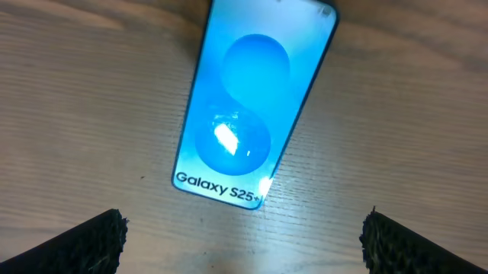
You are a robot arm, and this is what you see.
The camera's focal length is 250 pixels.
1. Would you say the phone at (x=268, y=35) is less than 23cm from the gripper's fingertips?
yes
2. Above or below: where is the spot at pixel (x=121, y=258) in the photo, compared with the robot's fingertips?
below
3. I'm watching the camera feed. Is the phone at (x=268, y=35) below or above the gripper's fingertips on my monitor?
above
